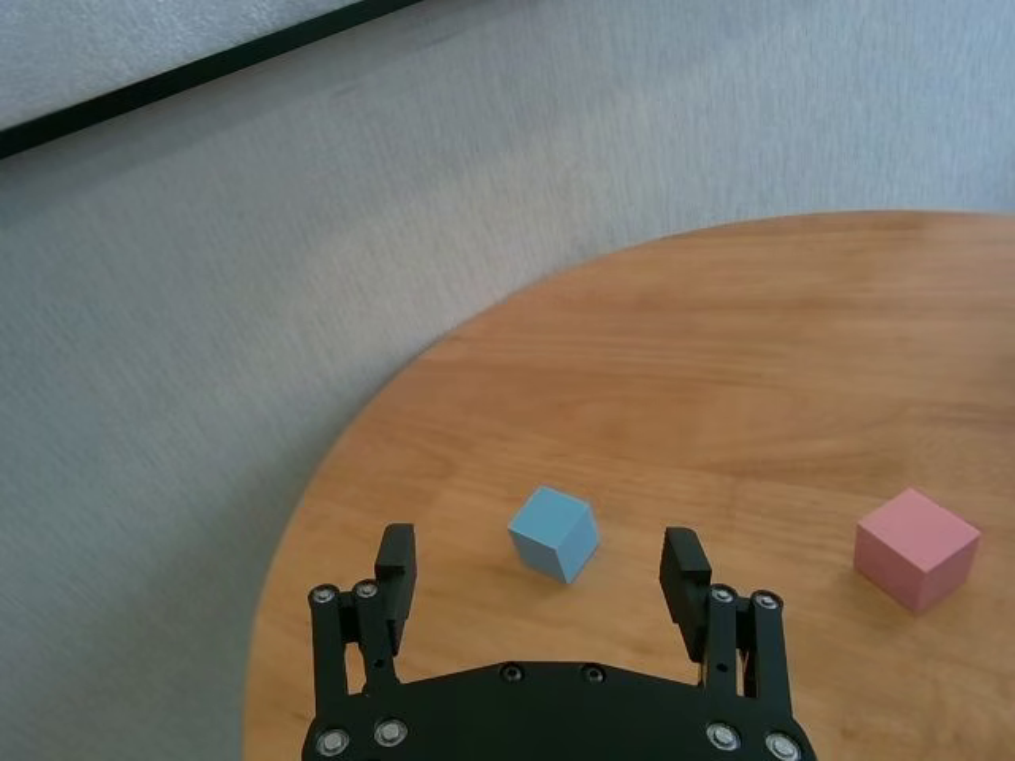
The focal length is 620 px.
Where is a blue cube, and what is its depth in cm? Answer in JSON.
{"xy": [555, 531], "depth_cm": 29.5}
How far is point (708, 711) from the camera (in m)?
0.104
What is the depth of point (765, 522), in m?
0.302
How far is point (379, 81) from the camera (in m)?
0.433
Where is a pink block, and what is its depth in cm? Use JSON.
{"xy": [914, 546], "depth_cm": 24.0}
